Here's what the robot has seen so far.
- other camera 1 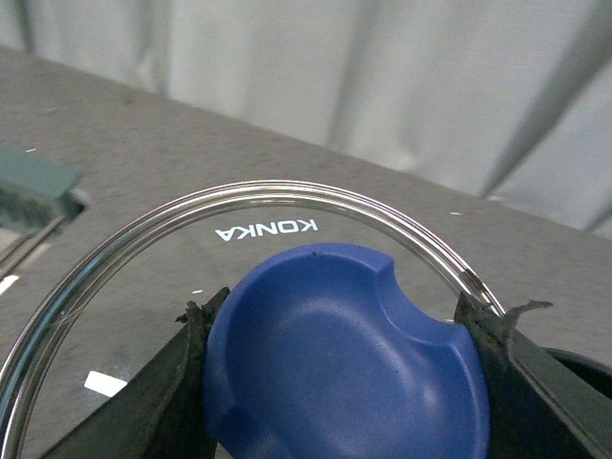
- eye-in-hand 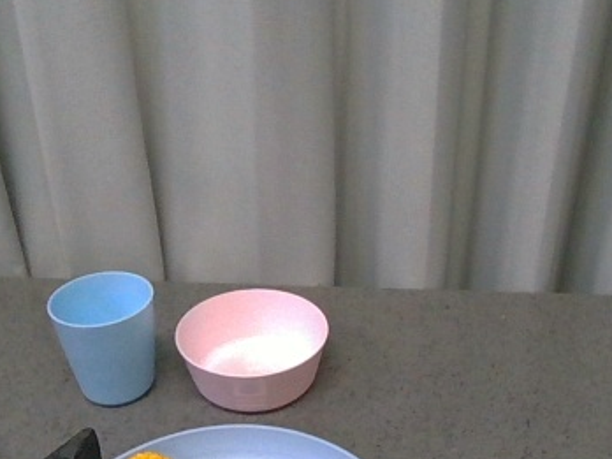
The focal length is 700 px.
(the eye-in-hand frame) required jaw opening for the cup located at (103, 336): 7 cm
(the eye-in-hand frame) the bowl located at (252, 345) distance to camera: 59 cm
